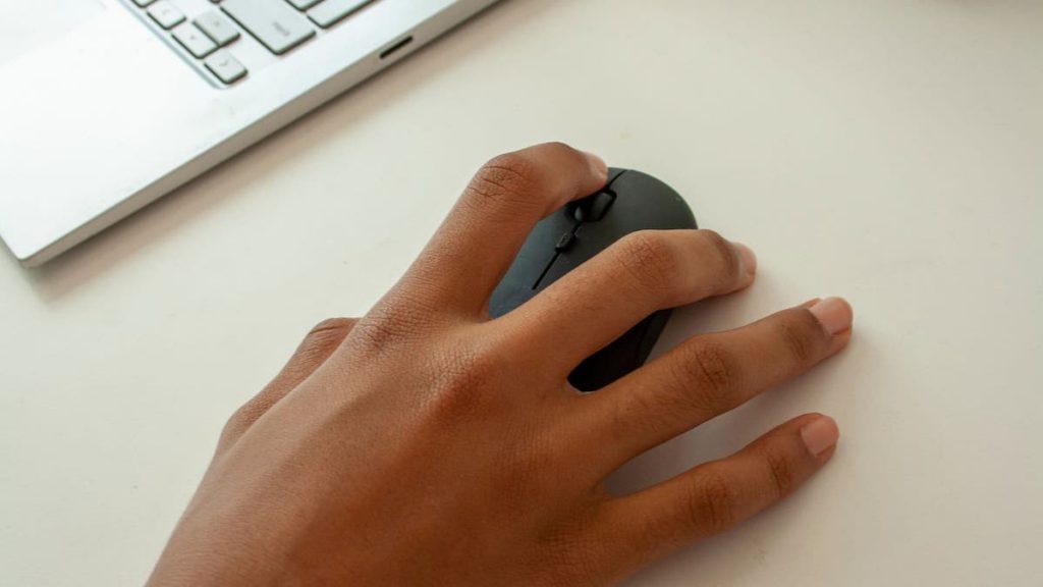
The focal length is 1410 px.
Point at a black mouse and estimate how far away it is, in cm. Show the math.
Location: (585, 244)
Endpoints: (568, 379), (628, 170)
Size in the image = √((628 - 568)² + (379 - 170)²) = 217 px
Real size ≈ 8.8 cm
Distance from the camera = focal length × real size / size in the image = 1410 × 8.8 / 217 = 57.2 cm
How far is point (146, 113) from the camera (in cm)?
68.0
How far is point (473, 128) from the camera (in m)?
0.667
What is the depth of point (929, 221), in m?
0.582
